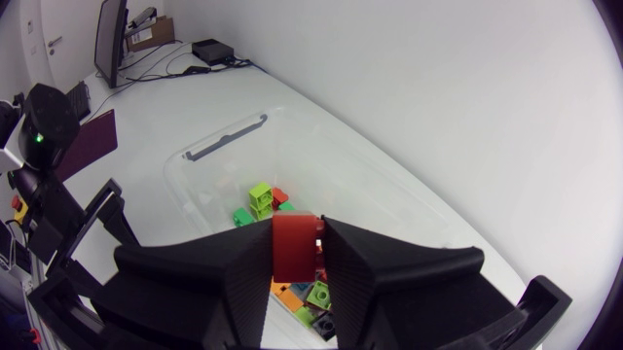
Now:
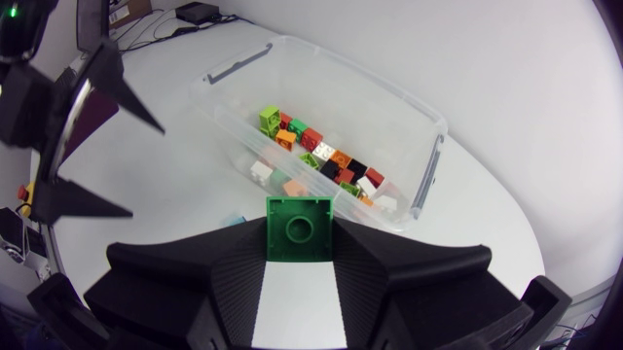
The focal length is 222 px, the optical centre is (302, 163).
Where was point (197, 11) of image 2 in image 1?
[211, 50]
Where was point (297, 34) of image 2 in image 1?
[308, 89]
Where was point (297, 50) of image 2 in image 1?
[295, 123]
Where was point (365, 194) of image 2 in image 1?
hidden
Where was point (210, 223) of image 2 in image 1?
hidden
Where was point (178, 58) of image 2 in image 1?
[184, 102]
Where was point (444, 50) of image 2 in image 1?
[462, 119]
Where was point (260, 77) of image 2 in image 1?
[252, 151]
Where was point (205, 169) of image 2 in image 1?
[191, 236]
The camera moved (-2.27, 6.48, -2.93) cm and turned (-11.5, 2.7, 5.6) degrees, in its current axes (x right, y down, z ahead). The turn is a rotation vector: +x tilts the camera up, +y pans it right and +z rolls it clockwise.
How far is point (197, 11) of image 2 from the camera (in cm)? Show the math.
In image 1: (211, 50)
Lens distortion: too large to triangulate
Depth: about 68.4 cm
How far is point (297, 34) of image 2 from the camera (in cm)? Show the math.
In image 1: (308, 89)
Lens distortion: too large to triangulate
Depth: about 63.9 cm
